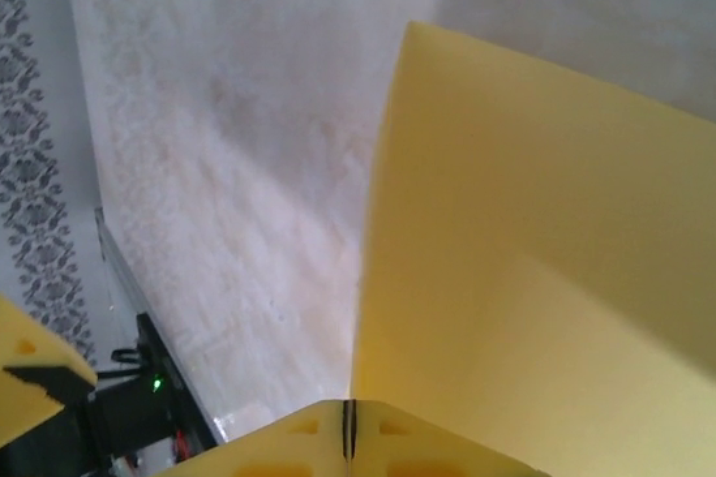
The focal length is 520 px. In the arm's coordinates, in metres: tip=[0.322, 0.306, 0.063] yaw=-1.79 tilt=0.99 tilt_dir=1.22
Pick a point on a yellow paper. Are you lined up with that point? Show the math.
Yellow paper: pixel (564, 292)
Where the gripper would land if lowered vertically: (519, 349)
Error right in the picture ≈ 0.008 m
Error up in the picture ≈ 0.018 m
Picture right, in the arm's axes = (cos(yaw), sin(yaw)) = (cos(-1.79), sin(-1.79)) = (-0.217, -0.976)
Picture up, in the arm's axes = (-sin(yaw), cos(yaw)) = (0.976, -0.217)
Move = error right * picture right + error up * picture up = 0.008 * (-0.217, -0.976) + 0.018 * (0.976, -0.217) = (0.016, -0.012) m
Goal = tip + move = (0.322, 0.306) + (0.016, -0.012) = (0.338, 0.294) m
Length of the move = sqrt(0.016^2 + (-0.012)^2) = 0.02000 m
Lined up (within 0.02 m)? 0.02000 >= 0.02, so no
